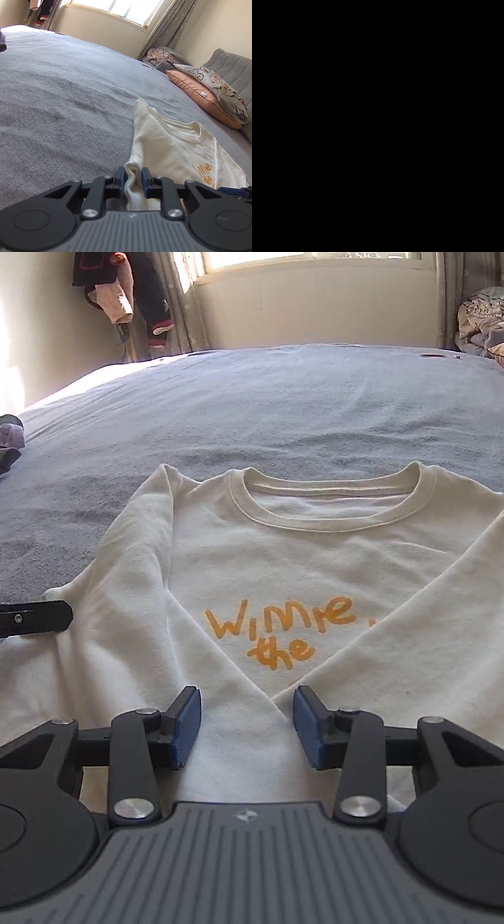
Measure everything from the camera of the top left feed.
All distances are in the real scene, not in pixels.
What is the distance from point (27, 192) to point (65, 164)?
4.9 cm

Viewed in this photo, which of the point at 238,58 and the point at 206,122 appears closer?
the point at 206,122

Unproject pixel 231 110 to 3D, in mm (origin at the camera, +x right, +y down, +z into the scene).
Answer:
(582, -98, 649)

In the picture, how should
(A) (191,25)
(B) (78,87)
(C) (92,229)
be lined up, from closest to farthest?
(C) (92,229) → (B) (78,87) → (A) (191,25)

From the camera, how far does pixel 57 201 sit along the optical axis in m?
0.061

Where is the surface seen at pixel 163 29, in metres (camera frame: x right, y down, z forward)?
(0.568, -1.532, 1.867)

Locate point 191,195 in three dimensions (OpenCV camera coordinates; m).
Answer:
(0.039, 0.041, 0.073)

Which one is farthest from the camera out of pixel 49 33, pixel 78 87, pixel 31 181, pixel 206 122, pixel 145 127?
pixel 49 33

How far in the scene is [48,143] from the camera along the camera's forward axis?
13.8 cm

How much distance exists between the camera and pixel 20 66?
0.807 ft

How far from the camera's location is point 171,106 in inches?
18.03

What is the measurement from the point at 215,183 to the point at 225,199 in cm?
18.4

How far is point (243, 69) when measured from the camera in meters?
0.901

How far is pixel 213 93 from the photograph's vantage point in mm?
683

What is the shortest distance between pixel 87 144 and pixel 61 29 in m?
2.439

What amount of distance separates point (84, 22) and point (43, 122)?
2.347 m

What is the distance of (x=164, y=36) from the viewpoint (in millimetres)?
1961

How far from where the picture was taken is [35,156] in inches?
4.65

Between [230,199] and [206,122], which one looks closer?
[230,199]

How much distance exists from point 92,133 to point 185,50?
241.0 centimetres

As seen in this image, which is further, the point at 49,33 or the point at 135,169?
the point at 49,33

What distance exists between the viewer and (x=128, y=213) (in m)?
0.057

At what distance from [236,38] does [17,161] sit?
76.49 inches
